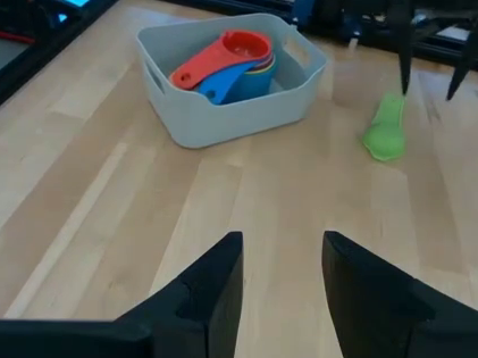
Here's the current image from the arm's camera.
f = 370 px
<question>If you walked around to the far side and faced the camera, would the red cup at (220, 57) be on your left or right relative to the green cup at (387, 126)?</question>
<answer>right</answer>
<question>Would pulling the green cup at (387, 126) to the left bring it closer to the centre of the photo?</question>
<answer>yes</answer>
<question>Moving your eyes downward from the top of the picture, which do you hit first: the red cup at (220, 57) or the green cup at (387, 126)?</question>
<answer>the red cup</answer>
